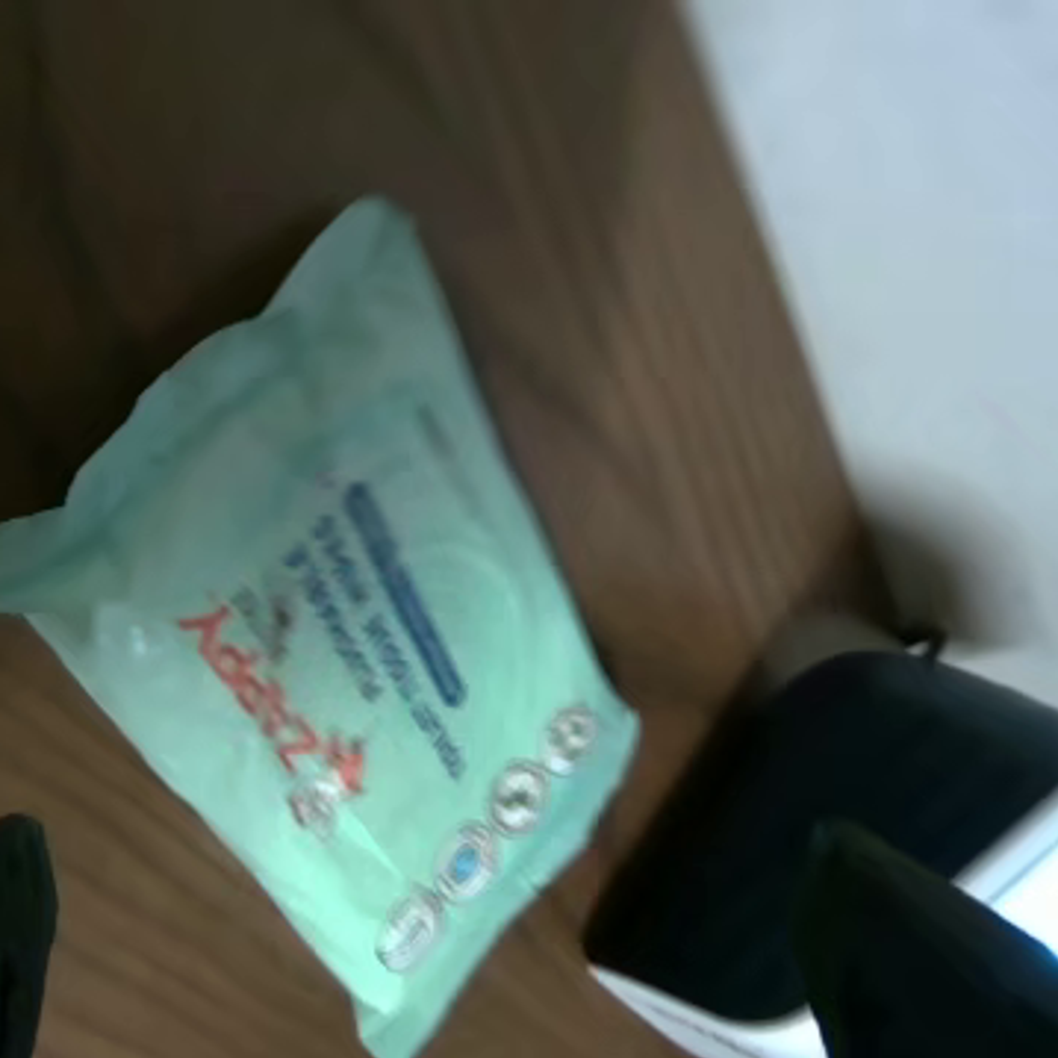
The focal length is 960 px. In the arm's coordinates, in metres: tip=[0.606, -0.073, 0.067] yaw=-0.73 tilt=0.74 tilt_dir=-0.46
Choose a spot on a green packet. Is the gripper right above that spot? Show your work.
Green packet: at (281, 579)
Where the gripper would land: (164, 699)
Offset right in the picture ~ 0.018 m
Offset up in the picture ~ 0.015 m
Picture right, in the arm's axes = (cos(yaw), sin(yaw)) = (cos(-0.73), sin(-0.73)) = (0.745, -0.667)
Picture up, in the arm's axes = (-sin(yaw), cos(yaw)) = (0.667, 0.745)
Move = offset right * picture right + offset up * picture up = 0.018 * (0.745, -0.667) + 0.015 * (0.667, 0.745) = (0.023, -0.001) m
Goal = tip + move = (0.606, -0.073) + (0.023, -0.001) = (0.629, -0.074) m
Distance to move = sqrt(0.023**2 + (-0.001)**2) = 0.023 m
Lined up (within 0.02 m)? 0.023 >= 0.02, so no
